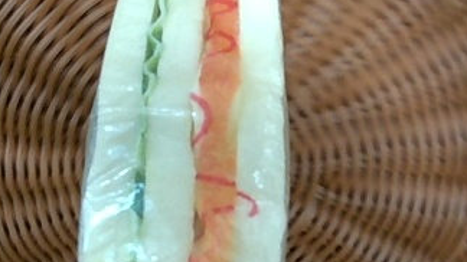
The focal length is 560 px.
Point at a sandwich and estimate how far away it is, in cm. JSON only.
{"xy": [185, 216], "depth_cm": 13.0}
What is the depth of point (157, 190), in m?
0.132
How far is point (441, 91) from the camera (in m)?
0.209
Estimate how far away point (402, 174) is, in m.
0.218
